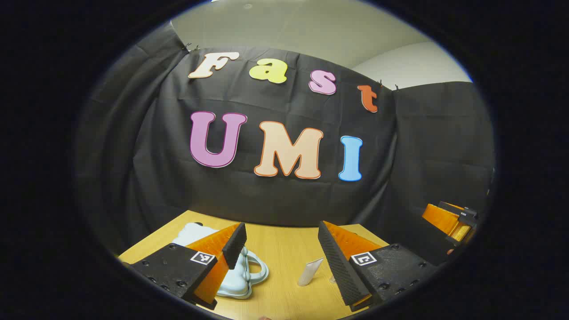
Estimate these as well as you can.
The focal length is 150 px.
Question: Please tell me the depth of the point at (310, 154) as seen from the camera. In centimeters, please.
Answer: 69.0 cm

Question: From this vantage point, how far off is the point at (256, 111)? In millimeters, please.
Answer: 671 mm

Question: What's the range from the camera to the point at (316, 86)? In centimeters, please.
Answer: 71.7 cm

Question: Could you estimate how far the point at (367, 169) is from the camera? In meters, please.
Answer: 0.723 m

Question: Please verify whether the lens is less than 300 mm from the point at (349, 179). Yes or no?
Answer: no

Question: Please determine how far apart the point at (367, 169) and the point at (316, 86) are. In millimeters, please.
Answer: 625 mm

